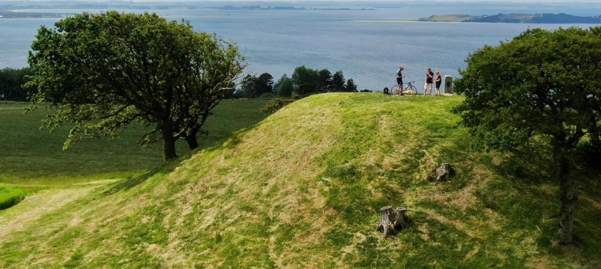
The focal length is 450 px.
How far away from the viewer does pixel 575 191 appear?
1909cm

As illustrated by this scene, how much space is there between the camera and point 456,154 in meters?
24.6

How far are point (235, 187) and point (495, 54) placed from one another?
15479mm

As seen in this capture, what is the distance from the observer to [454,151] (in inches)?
978

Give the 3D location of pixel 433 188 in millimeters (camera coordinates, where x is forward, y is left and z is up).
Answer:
(22297, -6521, -2655)

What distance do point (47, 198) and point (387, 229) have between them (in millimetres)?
33110

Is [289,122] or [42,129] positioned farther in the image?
[42,129]

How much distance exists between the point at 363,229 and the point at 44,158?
2184 inches

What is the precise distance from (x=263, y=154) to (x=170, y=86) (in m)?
12.2

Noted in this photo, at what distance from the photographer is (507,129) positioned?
1888 centimetres

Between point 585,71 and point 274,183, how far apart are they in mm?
15687

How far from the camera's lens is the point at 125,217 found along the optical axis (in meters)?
27.2

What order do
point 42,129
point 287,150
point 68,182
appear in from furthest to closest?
point 42,129
point 68,182
point 287,150

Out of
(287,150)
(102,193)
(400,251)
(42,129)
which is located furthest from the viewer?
(42,129)

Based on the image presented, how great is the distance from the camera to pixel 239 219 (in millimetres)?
23438

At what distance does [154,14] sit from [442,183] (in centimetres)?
2868

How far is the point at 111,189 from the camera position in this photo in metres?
36.6

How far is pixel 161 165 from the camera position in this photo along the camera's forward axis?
37844mm

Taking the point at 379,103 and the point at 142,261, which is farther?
the point at 379,103

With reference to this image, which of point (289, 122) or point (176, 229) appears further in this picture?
point (289, 122)

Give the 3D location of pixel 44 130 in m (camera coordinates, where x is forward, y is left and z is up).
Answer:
(79.88, 45.01, 0.77)

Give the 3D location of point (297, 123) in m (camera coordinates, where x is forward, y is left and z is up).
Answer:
(32.28, 0.19, 0.78)

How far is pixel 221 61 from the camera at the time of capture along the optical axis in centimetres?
3931
